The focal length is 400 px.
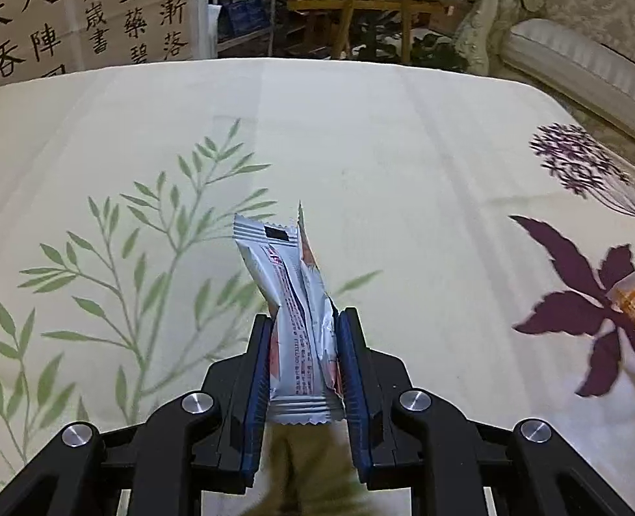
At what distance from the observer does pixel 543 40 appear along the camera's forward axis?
1.150 m

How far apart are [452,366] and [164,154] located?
0.203 metres

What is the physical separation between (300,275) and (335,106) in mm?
195

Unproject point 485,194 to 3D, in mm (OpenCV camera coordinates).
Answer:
(107, -39, 234)

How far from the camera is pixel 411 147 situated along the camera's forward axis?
25.9 centimetres

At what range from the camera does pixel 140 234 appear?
0.622ft

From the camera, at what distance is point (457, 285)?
0.187 metres

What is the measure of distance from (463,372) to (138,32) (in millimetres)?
938

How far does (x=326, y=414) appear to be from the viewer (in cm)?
10.7

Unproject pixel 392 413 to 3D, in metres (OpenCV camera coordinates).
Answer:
(0.016, 0.033, 0.078)

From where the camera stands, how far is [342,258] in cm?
19.2

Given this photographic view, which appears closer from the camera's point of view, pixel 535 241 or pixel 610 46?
pixel 535 241

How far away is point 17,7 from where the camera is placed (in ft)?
1.571

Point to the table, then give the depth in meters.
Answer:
(365, 156), 0.248 meters

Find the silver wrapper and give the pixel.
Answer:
(290,305)

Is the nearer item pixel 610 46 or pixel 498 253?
pixel 498 253

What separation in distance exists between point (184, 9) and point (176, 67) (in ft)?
2.174

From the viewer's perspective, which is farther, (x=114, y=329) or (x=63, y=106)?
(x=63, y=106)

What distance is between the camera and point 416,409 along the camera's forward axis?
7.6cm
